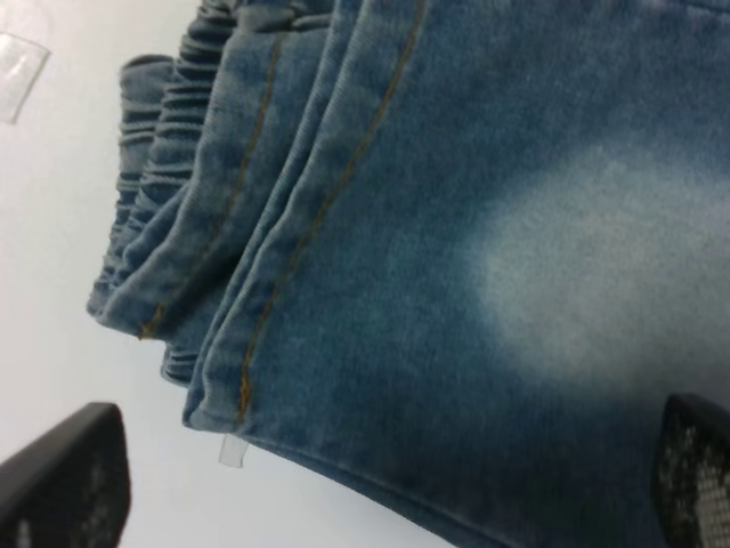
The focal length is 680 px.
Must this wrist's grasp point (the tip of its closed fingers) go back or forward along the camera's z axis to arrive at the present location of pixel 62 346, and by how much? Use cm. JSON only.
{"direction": "forward", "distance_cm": 13.6}

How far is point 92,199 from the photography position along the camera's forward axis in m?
0.25

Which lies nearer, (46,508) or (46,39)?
(46,508)

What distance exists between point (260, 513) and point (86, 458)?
0.618ft

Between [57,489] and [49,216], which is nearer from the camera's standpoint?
[57,489]

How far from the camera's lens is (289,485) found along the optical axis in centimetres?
28.1

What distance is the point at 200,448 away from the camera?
27.3 centimetres

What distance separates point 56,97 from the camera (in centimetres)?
23.9

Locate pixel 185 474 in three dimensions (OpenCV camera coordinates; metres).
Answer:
(-0.071, 0.078, 0.274)

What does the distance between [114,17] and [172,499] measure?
181 mm

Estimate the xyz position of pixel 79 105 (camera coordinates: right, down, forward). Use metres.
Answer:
(-0.098, -0.060, 0.240)

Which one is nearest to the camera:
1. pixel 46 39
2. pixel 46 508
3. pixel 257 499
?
pixel 46 508

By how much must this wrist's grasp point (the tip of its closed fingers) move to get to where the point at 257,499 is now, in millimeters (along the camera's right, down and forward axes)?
(-48, 59, 161)

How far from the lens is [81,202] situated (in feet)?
0.81

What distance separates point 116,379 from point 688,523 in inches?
8.15

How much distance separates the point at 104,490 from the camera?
11.3 centimetres

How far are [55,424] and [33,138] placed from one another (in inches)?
4.12

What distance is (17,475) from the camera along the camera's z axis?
0.09m

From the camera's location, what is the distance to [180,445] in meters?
0.27

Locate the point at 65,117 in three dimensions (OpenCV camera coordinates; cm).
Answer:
(-10.3, -5.6, 24.0)

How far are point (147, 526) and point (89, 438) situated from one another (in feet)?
0.62

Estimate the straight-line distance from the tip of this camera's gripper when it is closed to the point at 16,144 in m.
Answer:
0.19

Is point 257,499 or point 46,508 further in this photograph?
point 257,499

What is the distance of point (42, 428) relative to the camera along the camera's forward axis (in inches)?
10.24

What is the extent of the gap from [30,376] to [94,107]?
101 millimetres

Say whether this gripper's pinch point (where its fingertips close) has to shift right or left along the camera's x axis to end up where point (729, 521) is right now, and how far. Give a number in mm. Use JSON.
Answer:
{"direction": "right", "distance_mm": 50}

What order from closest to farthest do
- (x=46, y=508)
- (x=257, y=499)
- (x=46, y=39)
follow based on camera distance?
(x=46, y=508) → (x=46, y=39) → (x=257, y=499)
